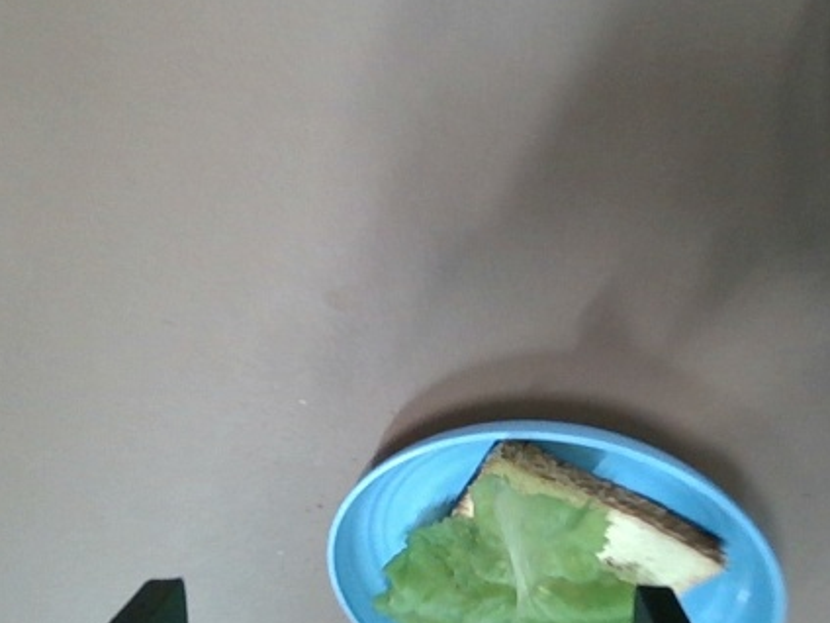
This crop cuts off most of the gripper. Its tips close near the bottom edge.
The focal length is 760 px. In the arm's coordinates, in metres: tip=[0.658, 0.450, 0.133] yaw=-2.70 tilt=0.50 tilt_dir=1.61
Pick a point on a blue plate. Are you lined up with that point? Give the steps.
Blue plate: pixel (733, 610)
Going straight down, the gripper lands at: (509, 286)
Gap right in the image ≈ 0.104 m
Gap up in the image ≈ -0.150 m
Image right, in the arm's axes = (cos(yaw), sin(yaw)) = (cos(-2.70), sin(-2.70)) = (-0.904, -0.427)
Image up, in the arm's axes = (-sin(yaw), cos(yaw)) = (0.427, -0.904)
Move = gap right × image right + gap up × image up = 0.104 × (-0.904, -0.427) + (-0.150) × (0.427, -0.904) = (-0.158, 0.091) m
New position = tip + move = (0.658, 0.450) + (-0.158, 0.091) = (0.500, 0.541) m
Length of the move = √((-0.158)² + 0.091²) = 0.182 m
Lined up (within 0.02 m)? 0.182 ≥ 0.02, so no
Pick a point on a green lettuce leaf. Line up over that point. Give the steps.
Green lettuce leaf: pixel (504, 590)
Going straight down, the gripper lands at: (509, 286)
Gap right in the image ≈ 0.005 m
Gap up in the image ≈ -0.131 m
Image right, in the arm's axes = (cos(yaw), sin(yaw)) = (cos(-2.70), sin(-2.70)) = (-0.904, -0.427)
Image up, in the arm's axes = (-sin(yaw), cos(yaw)) = (0.427, -0.904)
Move = gap right × image right + gap up × image up = 0.005 × (-0.904, -0.427) + (-0.131) × (0.427, -0.904) = (-0.060, 0.116) m
New position = tip + move = (0.658, 0.450) + (-0.060, 0.116) = (0.598, 0.566) m
Length of the move = √((-0.060)² + 0.116²) = 0.131 m
Lined up already (within 0.02 m)? 0.131 ≥ 0.02, so no
